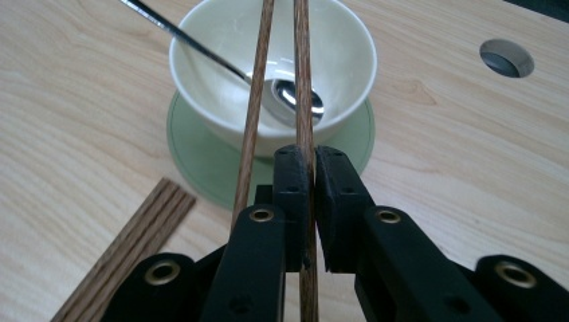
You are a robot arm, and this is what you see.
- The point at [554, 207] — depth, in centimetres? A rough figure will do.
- It's 21 cm away.
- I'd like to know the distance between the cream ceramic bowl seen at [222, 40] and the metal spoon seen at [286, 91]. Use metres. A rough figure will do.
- They're about 0.06 m apart.
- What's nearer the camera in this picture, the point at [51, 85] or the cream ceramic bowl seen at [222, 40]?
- The cream ceramic bowl seen at [222, 40].
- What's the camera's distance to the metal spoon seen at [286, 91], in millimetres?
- It's about 206 mm away.
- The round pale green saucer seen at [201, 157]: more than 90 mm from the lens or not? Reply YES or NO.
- YES
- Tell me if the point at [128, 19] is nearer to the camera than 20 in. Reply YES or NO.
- YES
